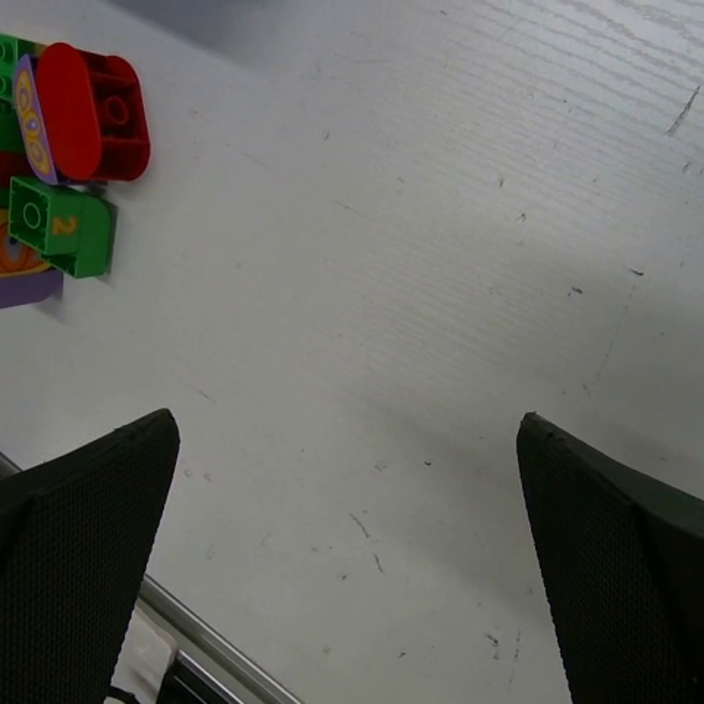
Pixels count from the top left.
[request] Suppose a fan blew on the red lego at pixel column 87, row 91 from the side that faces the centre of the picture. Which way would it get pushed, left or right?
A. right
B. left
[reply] B. left
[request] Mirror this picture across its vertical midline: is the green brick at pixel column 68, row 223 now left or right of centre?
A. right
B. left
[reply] A. right
